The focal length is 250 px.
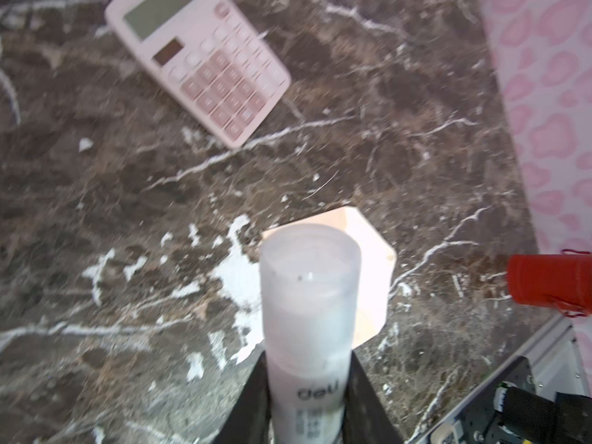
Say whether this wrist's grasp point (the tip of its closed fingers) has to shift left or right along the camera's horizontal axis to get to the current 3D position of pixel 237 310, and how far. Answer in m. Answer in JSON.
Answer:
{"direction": "left", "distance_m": 0.064}

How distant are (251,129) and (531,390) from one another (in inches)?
24.96

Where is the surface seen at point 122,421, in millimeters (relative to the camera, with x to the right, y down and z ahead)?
(-146, 158, 215)

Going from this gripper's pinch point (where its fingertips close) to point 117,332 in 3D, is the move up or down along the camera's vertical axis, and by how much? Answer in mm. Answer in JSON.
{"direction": "down", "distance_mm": 39}

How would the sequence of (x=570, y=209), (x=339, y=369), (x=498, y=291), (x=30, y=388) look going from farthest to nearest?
(x=570, y=209) > (x=498, y=291) > (x=30, y=388) > (x=339, y=369)

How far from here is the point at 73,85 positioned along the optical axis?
229mm

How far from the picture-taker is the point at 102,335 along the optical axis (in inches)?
8.54

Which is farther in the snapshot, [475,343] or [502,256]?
[502,256]

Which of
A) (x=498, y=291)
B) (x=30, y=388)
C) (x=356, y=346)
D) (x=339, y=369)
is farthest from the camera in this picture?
(x=498, y=291)

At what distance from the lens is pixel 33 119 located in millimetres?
216

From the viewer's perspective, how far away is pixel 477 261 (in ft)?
1.413

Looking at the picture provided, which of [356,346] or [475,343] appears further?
[475,343]

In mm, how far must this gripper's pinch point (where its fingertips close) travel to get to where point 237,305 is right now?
182

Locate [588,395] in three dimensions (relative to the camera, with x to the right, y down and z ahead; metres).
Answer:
(0.652, 0.360, 0.527)

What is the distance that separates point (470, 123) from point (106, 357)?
24.65 inches

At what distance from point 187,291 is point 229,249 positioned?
0.177ft

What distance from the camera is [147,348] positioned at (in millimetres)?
228

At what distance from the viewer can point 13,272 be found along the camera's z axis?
0.201m

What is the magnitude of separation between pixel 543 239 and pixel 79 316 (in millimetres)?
837

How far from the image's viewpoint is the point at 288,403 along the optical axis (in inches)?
2.75

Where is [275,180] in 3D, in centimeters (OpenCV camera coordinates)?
(-2.5, -4.6, 29.5)

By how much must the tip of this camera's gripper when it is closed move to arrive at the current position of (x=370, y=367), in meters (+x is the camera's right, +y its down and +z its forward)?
(0.094, 0.126, 0.224)

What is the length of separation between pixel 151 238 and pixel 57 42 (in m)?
0.181

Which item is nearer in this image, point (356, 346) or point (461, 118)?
point (356, 346)

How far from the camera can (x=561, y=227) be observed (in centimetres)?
52.9

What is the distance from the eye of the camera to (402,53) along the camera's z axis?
1.350ft
